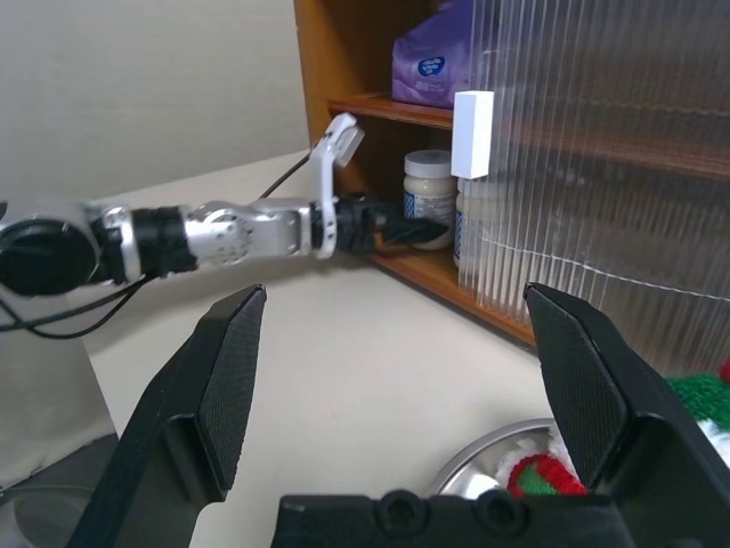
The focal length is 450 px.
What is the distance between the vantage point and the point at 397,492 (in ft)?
0.20

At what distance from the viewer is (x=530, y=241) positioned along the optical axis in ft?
1.03

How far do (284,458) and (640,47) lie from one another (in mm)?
306

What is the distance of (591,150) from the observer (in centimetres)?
26.1

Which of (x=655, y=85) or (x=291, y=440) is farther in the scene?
(x=291, y=440)

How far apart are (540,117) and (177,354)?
10.61 inches

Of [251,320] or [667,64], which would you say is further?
[667,64]

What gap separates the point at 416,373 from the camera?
34.2 cm

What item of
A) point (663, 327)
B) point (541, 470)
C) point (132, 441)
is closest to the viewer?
point (132, 441)

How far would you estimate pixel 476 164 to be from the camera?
310 mm

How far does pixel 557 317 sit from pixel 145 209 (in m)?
0.35

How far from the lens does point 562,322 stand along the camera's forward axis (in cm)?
8.9

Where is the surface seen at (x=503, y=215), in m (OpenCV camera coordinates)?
(0.104, -0.041, 0.323)

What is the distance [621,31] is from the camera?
23.0 cm

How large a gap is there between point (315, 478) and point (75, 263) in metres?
0.22

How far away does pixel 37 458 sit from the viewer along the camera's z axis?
113.7 cm

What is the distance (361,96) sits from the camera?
45.7cm

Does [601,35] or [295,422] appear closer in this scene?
[601,35]

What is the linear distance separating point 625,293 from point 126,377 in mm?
365

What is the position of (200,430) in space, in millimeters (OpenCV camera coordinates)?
(-24, 24, 68)

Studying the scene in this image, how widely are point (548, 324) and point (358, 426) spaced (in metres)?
0.23

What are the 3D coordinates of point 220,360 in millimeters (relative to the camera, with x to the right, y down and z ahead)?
(-24, 15, 78)

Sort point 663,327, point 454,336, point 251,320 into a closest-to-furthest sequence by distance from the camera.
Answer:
1. point 251,320
2. point 663,327
3. point 454,336
